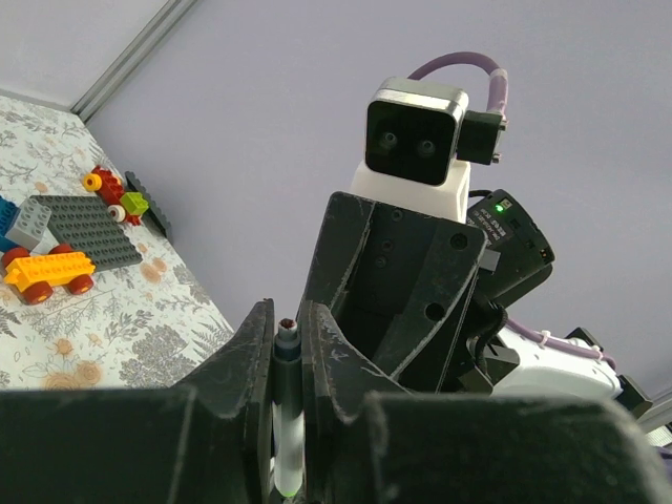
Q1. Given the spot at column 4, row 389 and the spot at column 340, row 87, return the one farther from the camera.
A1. the spot at column 340, row 87

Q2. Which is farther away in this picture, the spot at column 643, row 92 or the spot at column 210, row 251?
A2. the spot at column 210, row 251

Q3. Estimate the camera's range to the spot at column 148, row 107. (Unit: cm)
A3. 85 cm

